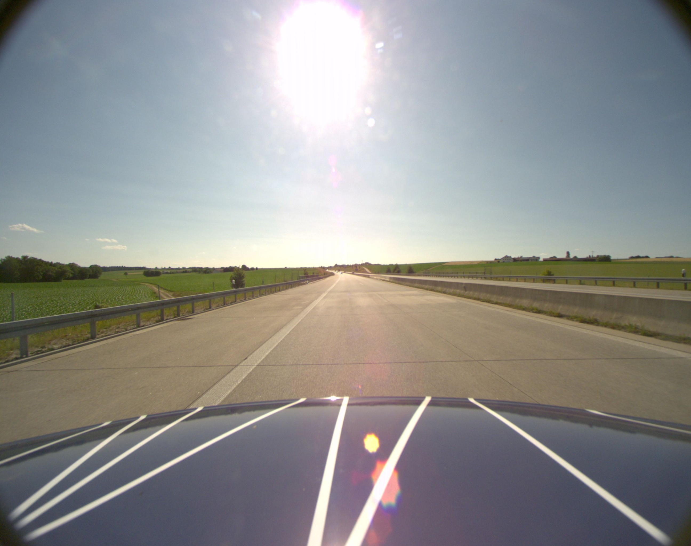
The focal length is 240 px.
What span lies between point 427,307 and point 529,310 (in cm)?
353

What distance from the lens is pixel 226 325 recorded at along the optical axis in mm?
8303

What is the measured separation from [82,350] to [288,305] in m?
7.68

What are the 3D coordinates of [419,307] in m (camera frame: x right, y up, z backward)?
(3.21, -1.41, -10.69)

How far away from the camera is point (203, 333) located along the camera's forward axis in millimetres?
7167

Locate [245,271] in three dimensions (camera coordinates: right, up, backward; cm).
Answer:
(-1203, 47, -2874)

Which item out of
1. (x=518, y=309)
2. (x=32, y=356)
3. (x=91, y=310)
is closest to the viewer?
(x=32, y=356)

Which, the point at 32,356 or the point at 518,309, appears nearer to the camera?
the point at 32,356

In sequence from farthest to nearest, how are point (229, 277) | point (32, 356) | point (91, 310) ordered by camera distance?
point (91, 310)
point (229, 277)
point (32, 356)

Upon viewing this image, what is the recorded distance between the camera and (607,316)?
20.6 feet

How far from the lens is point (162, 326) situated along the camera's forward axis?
8.33m

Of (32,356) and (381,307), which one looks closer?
(32,356)

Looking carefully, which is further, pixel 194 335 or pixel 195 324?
pixel 195 324

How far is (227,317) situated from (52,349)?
4.61 m

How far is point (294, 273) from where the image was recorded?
40261 millimetres

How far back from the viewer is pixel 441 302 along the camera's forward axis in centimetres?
1209

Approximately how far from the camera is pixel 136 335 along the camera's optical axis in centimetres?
729

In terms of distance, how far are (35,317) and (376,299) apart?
58042 mm

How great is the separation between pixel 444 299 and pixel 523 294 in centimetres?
421

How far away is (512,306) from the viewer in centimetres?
964

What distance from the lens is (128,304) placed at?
50.7m

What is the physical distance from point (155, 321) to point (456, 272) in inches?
1951

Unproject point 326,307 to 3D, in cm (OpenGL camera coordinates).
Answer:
(-101, -155, -1186)
